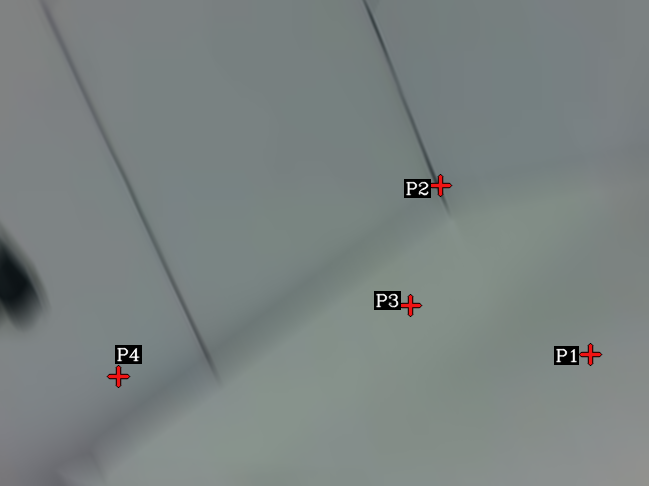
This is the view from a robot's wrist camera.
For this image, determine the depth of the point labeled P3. approximately 1.076 meters
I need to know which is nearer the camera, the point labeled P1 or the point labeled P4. the point labeled P1
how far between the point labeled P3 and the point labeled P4 approximately 0.295 meters
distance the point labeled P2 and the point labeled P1 approximately 0.620 meters
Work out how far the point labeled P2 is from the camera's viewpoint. approximately 1.411 meters
